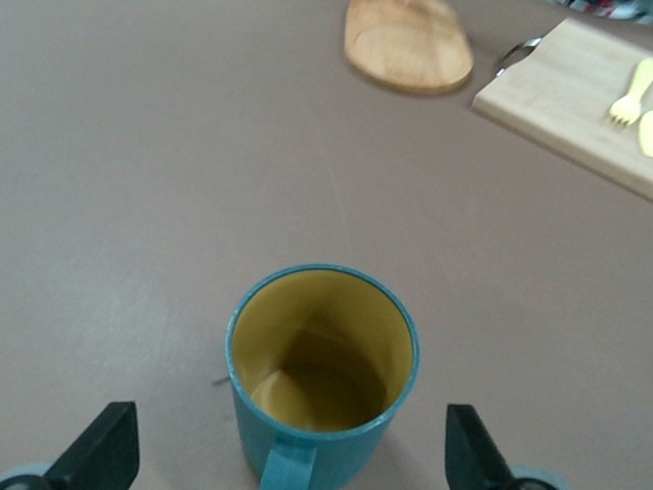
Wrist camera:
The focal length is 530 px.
Prompt: From where this photo was taken, how far away is the cup @ [322, 371]?
Options: 0.316 m | 0.643 m
Response: 0.316 m

Prompt: Which is further into the scene, the rack @ [408, 35] or the spot at pixel [295, 318]?
Options: the spot at pixel [295, 318] | the rack @ [408, 35]
Response: the rack @ [408, 35]

Prompt: What depth would a depth sensor at the camera report for the spot at pixel [26, 148]?
Options: 0.694 m | 0.419 m
Response: 0.419 m

Prompt: Checking: how far is the spot at pixel [369, 356] from my camera right now?
Options: 0.863 m | 0.491 m | 0.279 m
Response: 0.279 m

Prompt: Hey, which is nearer the camera, the spot at pixel [553, 420] or the spot at pixel [406, 283]?
Options: the spot at pixel [406, 283] | the spot at pixel [553, 420]
Response: the spot at pixel [553, 420]

Prompt: Give the depth of the spot at pixel [444, 401] relative to the camera.
Options: 0.499 m | 0.315 m
Response: 0.315 m

Prompt: How far from the spot at pixel [553, 420] is the spot at pixel [264, 209]?
Options: 0.149 m | 0.243 m | 0.092 m
Response: 0.243 m

